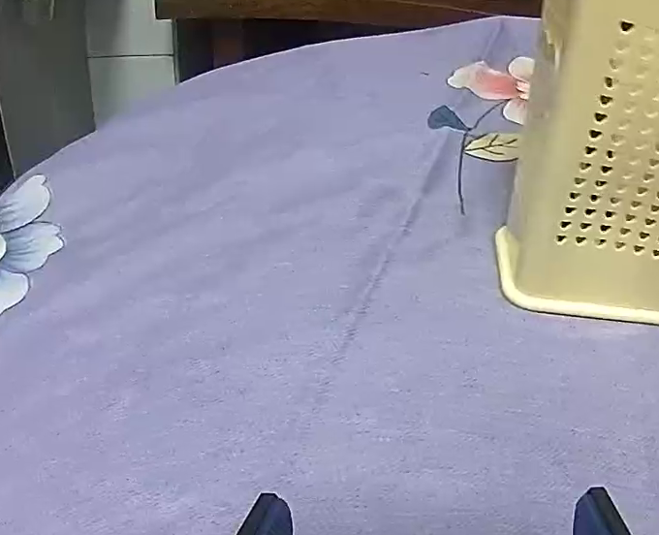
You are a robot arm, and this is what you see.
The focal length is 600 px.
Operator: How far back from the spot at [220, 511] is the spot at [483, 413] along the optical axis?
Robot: Approximately 3.0 cm.
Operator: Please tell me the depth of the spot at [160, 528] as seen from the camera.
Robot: I'd estimate 17.0 cm.
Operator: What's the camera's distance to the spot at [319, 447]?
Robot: Its depth is about 19.5 cm.
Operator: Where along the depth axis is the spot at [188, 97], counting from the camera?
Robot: Estimated at 42.1 cm.
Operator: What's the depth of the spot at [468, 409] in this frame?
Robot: About 20.8 cm.
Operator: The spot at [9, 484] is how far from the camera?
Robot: 18.1 cm, roughly.
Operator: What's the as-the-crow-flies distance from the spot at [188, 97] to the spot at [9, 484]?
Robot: I get 31.2 cm.
